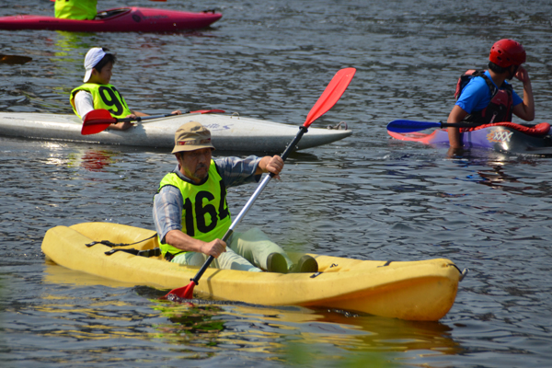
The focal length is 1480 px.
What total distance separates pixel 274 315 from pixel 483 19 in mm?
35809

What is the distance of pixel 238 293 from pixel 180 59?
2243 cm

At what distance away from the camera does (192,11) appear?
43.7 metres

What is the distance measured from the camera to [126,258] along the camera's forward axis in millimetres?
9648

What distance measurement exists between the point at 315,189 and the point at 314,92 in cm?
1061

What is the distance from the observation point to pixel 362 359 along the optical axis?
3047 mm

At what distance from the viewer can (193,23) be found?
3819 centimetres

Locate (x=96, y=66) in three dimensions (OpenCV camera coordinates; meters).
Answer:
(-2.04, -1.33, 16.75)

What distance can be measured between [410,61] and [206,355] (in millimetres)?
23970

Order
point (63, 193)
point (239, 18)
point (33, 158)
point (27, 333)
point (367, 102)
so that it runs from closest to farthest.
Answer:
1. point (27, 333)
2. point (63, 193)
3. point (33, 158)
4. point (367, 102)
5. point (239, 18)

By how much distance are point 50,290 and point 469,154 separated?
8856 millimetres

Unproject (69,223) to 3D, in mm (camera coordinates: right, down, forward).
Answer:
(-1699, 322, 12133)

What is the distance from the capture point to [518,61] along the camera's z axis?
1541 centimetres

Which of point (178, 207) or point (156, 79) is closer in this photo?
point (178, 207)

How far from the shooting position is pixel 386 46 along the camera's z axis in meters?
34.1

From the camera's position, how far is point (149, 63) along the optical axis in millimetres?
29641

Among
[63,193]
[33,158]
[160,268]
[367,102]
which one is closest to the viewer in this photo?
[160,268]

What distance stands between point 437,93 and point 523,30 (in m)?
14.6

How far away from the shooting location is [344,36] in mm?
36875

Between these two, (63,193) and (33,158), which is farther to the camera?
(33,158)

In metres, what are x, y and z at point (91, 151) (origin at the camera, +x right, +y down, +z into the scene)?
(-2.18, -0.39, 17.44)

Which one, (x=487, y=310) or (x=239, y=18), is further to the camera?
(x=239, y=18)

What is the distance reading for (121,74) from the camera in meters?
27.3
